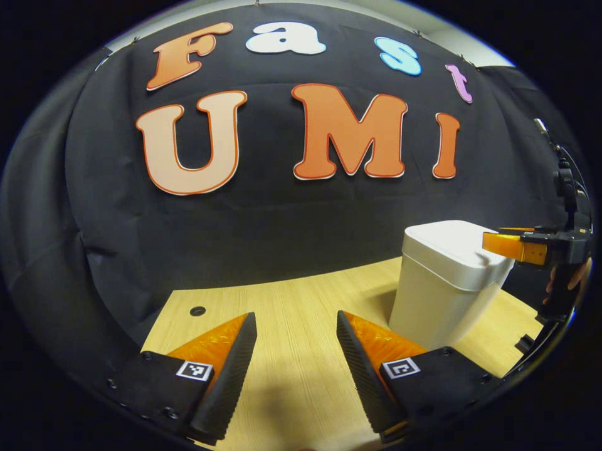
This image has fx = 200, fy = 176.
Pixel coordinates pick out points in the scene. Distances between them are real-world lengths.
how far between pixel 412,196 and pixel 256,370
28.3 inches
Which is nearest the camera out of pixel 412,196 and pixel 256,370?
pixel 256,370
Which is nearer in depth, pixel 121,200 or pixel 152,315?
pixel 121,200
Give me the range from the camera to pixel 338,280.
26.0 inches
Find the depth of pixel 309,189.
20.2 inches
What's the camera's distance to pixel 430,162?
22.4 inches
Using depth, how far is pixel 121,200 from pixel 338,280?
28.7 inches
